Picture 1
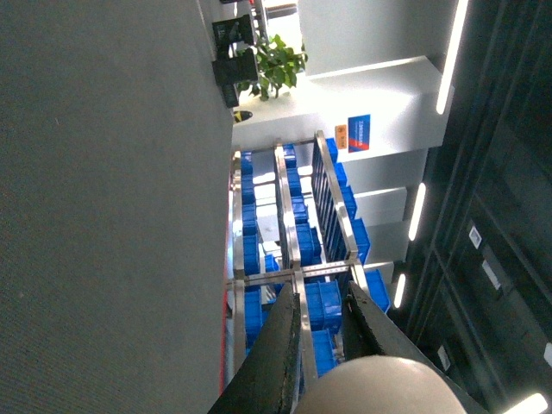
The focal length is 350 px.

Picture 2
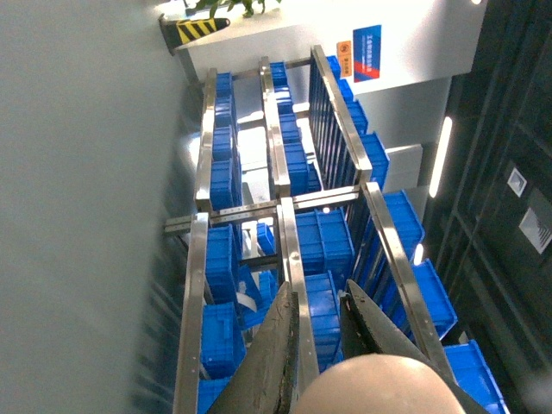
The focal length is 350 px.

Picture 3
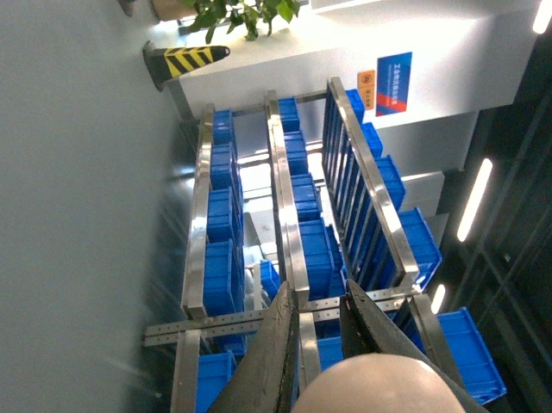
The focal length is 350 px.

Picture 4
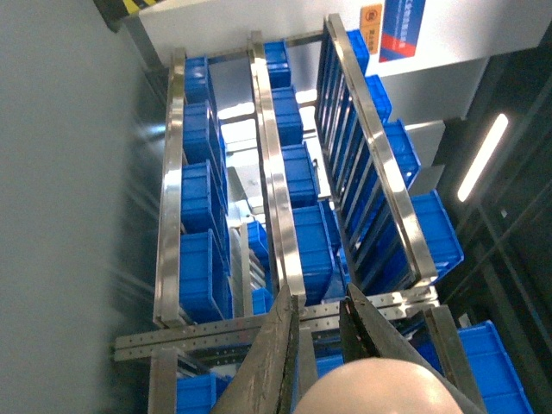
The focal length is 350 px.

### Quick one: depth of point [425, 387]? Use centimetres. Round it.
6cm

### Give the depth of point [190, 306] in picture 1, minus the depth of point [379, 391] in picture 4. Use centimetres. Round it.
50cm

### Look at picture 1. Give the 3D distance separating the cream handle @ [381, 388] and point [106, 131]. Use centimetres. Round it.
39cm

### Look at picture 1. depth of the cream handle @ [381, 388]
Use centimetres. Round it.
7cm

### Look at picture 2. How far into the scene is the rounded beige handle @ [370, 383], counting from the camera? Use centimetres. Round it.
8cm

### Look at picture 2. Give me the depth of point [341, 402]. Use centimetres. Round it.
6cm

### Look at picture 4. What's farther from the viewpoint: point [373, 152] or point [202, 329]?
Point [373, 152]

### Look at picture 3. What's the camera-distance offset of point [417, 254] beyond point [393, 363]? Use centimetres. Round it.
178cm

